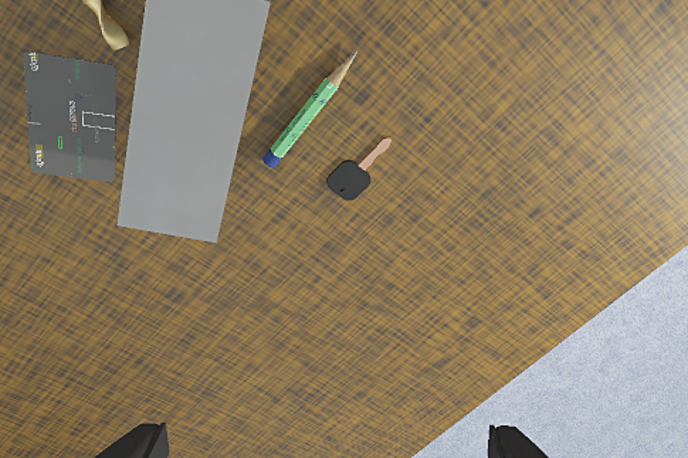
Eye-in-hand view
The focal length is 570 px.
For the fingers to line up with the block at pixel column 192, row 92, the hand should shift 0.083 m left.
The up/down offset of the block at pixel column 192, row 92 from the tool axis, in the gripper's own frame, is 0.058 m up.
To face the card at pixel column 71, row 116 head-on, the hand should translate 0.187 m left and 0.032 m up.
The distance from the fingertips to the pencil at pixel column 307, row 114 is 0.273 m.
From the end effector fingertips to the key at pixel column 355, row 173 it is 0.292 m.
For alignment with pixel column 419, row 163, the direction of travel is right.
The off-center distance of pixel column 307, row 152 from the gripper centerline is 0.035 m left.
